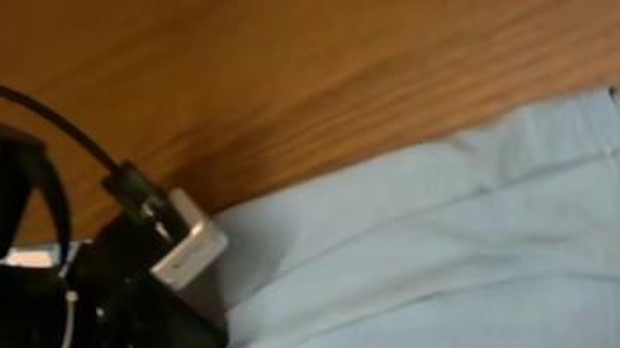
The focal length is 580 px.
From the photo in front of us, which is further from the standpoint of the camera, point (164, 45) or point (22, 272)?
point (164, 45)

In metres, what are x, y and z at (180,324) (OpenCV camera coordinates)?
(-0.078, 0.091, 0.343)

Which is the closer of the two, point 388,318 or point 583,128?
point 583,128

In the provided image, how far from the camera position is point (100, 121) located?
1.559ft

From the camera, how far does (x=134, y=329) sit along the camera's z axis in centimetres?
29.5

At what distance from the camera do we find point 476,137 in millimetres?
328

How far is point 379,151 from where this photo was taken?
356mm

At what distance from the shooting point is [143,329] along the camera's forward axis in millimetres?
297

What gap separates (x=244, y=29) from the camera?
16.39 inches

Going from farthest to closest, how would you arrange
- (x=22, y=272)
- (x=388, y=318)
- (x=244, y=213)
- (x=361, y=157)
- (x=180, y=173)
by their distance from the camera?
(x=180, y=173), (x=244, y=213), (x=361, y=157), (x=388, y=318), (x=22, y=272)

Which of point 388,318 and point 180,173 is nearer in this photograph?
point 388,318

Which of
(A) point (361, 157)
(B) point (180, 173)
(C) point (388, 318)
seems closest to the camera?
(C) point (388, 318)

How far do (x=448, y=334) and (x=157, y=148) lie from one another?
0.838 ft

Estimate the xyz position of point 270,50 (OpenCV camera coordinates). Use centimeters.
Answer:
(-2.7, -8.5, 40.3)

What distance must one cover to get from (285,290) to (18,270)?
159mm

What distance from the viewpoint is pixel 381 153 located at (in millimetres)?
355

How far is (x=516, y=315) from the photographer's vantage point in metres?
0.306

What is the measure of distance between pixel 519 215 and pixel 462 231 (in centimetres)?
3.2

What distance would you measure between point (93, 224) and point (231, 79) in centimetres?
17.0

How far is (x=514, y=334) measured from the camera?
0.305 metres

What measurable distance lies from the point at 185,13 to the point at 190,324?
0.236 m

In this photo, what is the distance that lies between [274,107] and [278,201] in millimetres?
65

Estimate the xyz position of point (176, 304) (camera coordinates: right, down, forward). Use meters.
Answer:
(-0.080, 0.078, 0.341)
